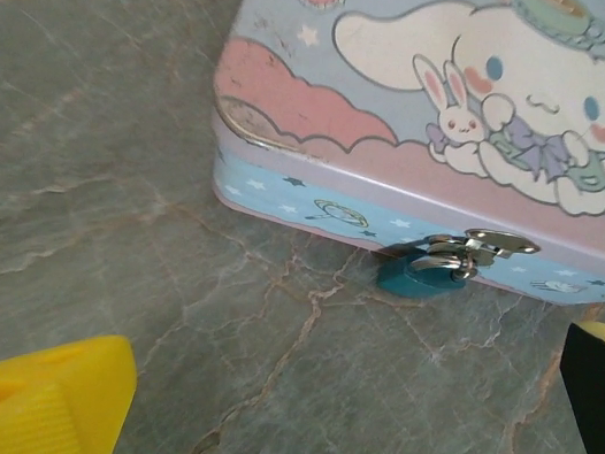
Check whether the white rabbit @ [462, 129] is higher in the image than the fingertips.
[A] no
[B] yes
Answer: B
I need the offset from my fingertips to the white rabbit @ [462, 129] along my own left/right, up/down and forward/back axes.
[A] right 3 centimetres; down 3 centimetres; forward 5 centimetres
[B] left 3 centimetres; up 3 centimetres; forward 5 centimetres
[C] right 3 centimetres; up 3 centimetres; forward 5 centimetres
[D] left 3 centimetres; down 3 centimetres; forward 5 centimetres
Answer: C
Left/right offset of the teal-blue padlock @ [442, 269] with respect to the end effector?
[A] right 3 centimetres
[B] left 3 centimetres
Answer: A
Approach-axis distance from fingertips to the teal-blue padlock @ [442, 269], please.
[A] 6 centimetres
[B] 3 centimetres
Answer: A
